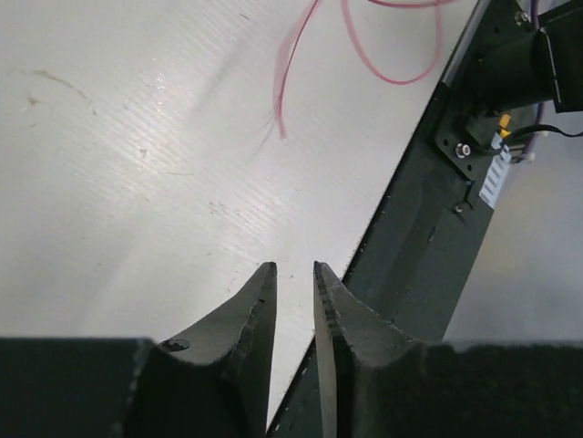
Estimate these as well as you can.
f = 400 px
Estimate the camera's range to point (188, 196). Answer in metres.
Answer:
around 0.255 m
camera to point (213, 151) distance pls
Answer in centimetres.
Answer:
around 26.3 cm
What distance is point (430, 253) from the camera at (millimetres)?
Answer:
around 364 mm
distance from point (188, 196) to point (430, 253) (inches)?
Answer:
around 9.0 in
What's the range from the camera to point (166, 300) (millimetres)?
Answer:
around 250 mm
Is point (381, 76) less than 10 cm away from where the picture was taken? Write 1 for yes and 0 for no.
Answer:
0
